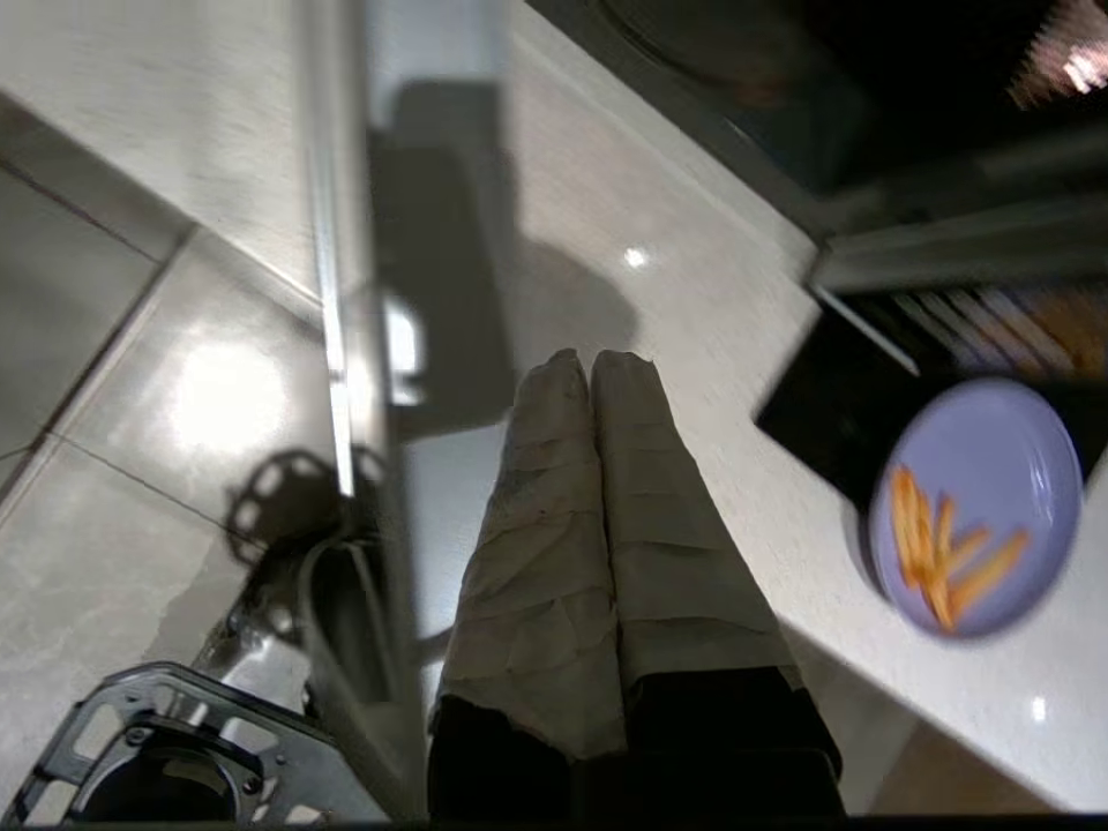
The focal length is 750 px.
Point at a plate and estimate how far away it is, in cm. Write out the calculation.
Pixel: (982, 448)
Edges: (919, 626), (1035, 392)
Size in pixels = sqrt((1035 - 919)**2 + (626 - 392)**2) = 261 px
Actual size ~ 19.6 cm
Depth = focal length * actual size / size in pixels = 750 * 19.6 / 261 = 56.3 cm
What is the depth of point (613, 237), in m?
0.480
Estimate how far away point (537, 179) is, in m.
0.463
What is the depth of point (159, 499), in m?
1.158
